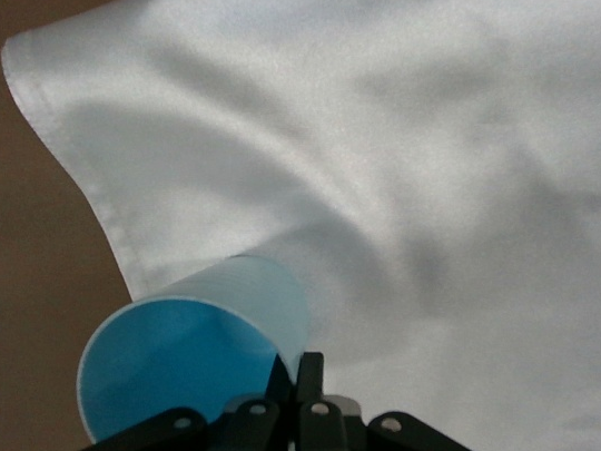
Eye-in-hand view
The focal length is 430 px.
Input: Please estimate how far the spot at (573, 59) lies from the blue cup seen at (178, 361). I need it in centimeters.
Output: approx. 21.5 centimeters
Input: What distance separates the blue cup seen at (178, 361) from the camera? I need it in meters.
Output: approx. 0.184 meters
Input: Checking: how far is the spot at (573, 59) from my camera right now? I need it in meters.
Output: approx. 0.182 meters
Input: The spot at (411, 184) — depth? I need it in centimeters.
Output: approx. 20.1 centimeters
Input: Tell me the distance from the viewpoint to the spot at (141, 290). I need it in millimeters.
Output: approx. 230 millimeters
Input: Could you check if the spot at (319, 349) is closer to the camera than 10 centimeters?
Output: no
